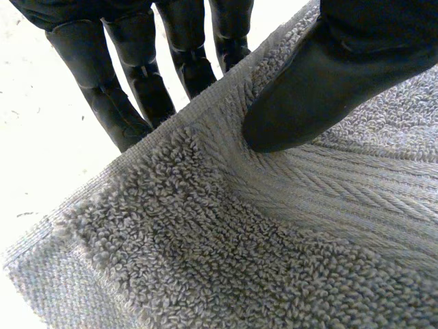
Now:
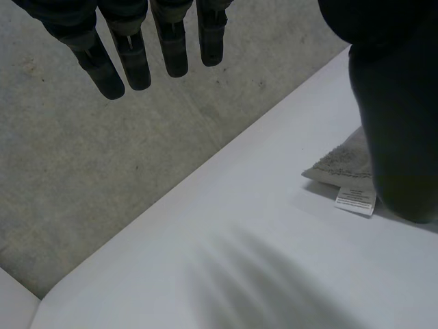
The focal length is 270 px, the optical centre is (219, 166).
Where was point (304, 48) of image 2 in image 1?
out of view
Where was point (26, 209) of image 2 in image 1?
out of view
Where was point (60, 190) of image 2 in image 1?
out of view
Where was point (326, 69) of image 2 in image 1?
out of view
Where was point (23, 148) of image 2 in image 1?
out of view
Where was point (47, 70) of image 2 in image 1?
out of view
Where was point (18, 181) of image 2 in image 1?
out of view
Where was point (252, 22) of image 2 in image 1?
out of view
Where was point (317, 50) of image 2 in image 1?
out of view
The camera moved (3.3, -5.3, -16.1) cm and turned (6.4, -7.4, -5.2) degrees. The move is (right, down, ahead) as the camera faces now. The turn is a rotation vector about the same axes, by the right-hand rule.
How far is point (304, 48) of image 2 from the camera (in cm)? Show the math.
In image 1: out of view, so can't triangulate
Depth ~ 81.7 cm
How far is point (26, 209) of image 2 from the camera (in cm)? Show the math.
In image 1: out of view, so can't triangulate
Depth ~ 59.1 cm
